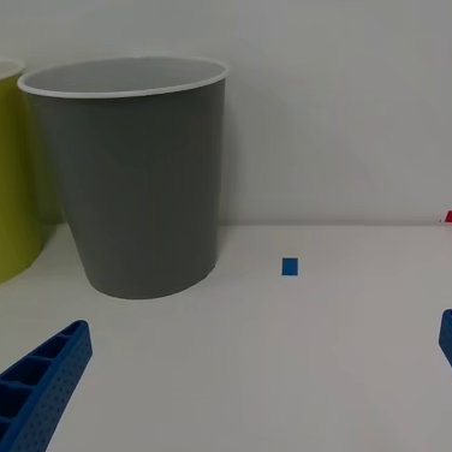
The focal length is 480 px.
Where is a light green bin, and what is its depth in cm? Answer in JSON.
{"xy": [3, 167], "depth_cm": 50.3}
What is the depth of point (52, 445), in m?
0.352
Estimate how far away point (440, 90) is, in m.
0.584
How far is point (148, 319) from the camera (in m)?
0.483
